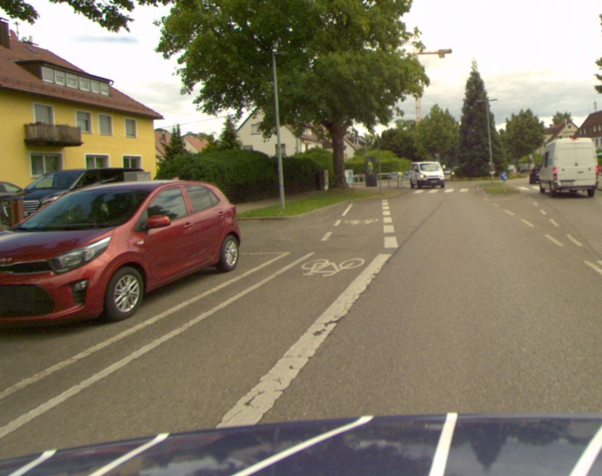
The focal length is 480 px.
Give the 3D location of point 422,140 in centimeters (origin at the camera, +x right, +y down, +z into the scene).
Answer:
(1870, -1486, 7201)

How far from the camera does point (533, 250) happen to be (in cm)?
853

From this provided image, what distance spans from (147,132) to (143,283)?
3958 centimetres

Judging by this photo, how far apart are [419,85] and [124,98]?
24676 mm

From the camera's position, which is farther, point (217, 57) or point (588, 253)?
point (217, 57)

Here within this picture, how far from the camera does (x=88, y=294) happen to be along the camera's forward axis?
5.76 metres

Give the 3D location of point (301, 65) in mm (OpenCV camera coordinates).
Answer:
(105, -8079, 23051)

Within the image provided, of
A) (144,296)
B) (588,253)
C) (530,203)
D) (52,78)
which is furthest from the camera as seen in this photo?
(52,78)

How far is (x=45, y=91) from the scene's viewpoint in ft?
109

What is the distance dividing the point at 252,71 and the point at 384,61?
22.1 feet

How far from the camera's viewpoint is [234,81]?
24764 millimetres

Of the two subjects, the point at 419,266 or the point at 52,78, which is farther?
the point at 52,78

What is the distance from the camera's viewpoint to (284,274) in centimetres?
851

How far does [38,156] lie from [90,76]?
8330mm

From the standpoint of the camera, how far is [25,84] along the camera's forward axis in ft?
106

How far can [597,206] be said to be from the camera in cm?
1511

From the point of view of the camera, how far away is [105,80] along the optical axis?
132 feet

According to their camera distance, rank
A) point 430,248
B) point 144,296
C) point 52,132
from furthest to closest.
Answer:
1. point 52,132
2. point 430,248
3. point 144,296

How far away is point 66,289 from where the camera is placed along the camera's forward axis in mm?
5675

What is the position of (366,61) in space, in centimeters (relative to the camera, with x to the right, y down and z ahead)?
(289, -786, 2112)

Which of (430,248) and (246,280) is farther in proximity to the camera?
(430,248)

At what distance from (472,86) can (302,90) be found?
3223 cm

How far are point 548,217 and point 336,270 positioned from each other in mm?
8303
